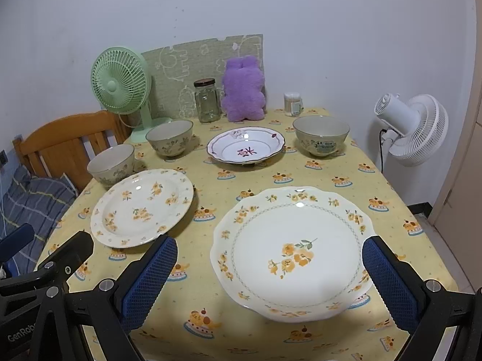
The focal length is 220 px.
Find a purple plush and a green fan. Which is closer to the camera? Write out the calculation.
Purple plush: pixel (243, 79), depth ≈ 65.0 cm
Green fan: pixel (120, 75), depth ≈ 46.9 cm
Comparison: 46.9 < 65.0
Answer: green fan
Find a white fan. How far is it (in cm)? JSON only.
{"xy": [418, 124], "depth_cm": 63.6}
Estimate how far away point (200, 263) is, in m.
0.276
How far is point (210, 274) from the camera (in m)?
0.262
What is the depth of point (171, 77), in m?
0.698
